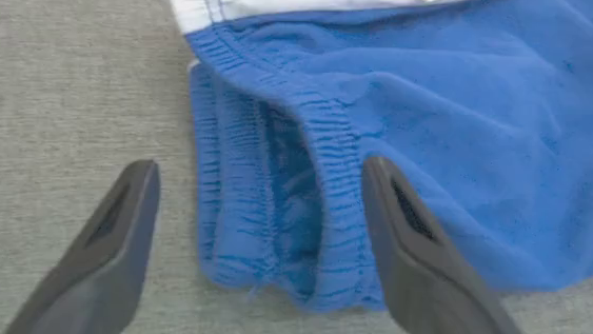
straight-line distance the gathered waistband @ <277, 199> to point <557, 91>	131 millimeters
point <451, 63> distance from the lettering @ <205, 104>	not in this picture
